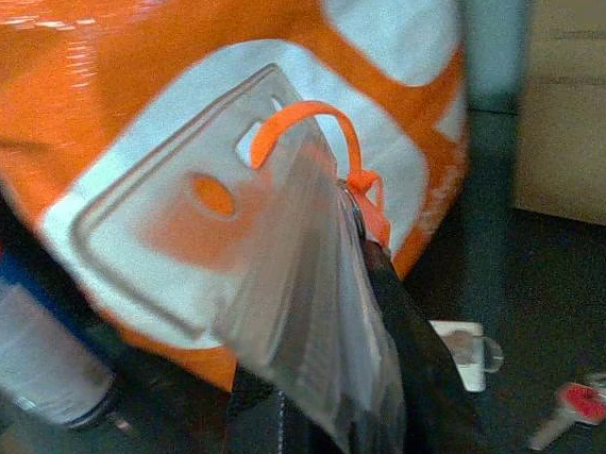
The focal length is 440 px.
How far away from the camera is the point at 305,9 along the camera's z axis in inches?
7.20

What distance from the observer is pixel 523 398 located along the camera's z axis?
0.867 ft

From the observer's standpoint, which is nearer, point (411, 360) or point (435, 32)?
point (411, 360)

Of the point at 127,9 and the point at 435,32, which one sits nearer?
the point at 127,9

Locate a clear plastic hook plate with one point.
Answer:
(241, 261)

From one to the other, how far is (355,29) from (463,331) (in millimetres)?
213

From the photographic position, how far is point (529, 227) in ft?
1.185

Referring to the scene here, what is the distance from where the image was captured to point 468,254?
0.352m

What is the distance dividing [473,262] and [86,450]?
12.88 inches

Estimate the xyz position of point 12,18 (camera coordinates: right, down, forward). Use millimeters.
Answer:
(-100, -72, 147)

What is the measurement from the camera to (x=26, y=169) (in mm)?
182

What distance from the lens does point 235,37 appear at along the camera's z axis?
0.172m

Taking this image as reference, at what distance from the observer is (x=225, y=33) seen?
16.9 centimetres

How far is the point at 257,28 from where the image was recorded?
0.175m

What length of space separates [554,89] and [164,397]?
363 mm

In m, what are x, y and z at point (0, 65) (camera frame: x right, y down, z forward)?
(-0.110, -0.059, 0.155)
